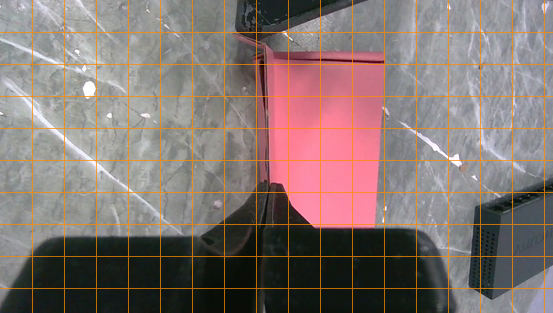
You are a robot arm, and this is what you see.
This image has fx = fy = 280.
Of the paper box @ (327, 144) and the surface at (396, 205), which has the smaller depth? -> The paper box @ (327, 144).
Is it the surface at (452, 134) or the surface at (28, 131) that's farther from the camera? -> The surface at (452, 134).
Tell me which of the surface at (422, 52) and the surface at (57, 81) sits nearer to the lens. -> The surface at (57, 81).
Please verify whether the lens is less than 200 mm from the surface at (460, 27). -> No.
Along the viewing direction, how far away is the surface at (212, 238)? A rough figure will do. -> Roughly 75 mm.
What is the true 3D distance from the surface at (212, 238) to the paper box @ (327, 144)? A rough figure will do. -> Roughly 110 mm.
